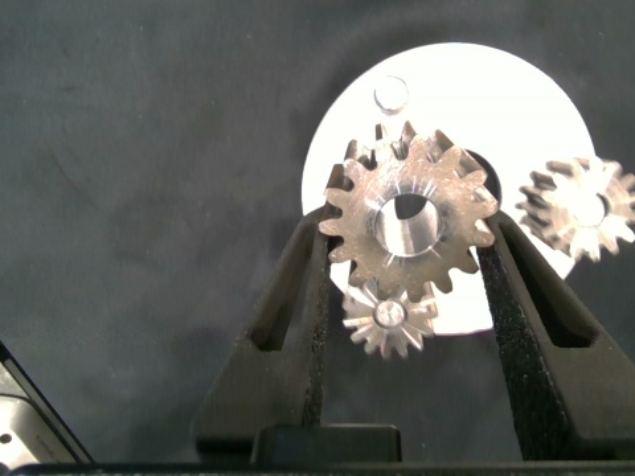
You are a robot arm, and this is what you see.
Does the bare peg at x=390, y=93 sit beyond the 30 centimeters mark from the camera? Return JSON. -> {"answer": false}
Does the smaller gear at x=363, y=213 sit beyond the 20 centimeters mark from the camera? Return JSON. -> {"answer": false}
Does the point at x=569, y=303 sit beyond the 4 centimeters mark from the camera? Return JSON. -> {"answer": true}
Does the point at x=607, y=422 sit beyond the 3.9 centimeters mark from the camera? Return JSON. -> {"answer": true}
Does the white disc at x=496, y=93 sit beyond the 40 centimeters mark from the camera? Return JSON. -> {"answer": false}
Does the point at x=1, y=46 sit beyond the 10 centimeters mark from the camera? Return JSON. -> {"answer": true}
